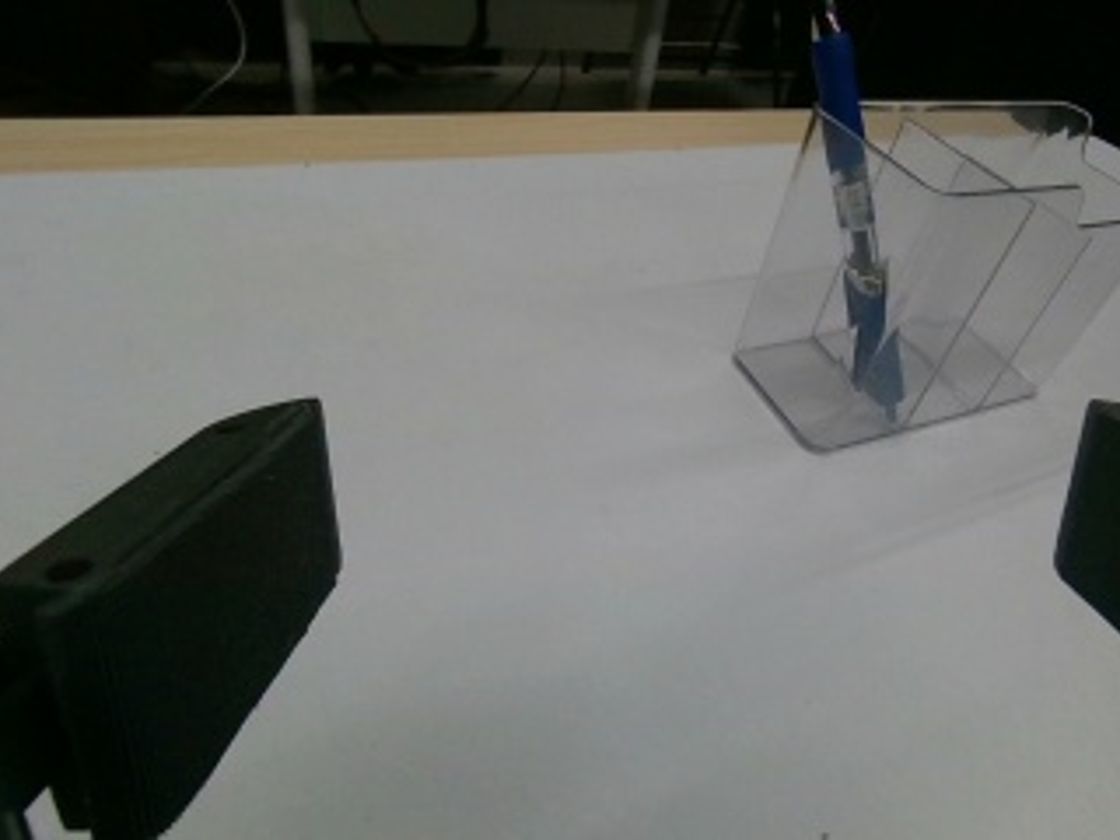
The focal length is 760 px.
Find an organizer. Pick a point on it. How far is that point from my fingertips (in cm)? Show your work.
Where the fingertips would meet: at (712, 470), depth ≈ 11.4 cm
Organizer: at (1016, 232), depth ≈ 22.7 cm
Forward = object depth − fingertip depth = 22.7 − 11.4 = 11.3 cm
Right of the fingertips ≈ 10.1 cm
Down from the fingertips ≈ -6.4 cm
Total distance = √(forward² + right² + down²) = √(11.3² + 10.1² + (-6.4)²) = 16.5 cm
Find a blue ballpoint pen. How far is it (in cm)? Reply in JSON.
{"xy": [866, 278], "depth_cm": 23.5}
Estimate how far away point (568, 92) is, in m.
1.980
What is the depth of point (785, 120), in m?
0.543
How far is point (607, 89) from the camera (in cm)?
203.5
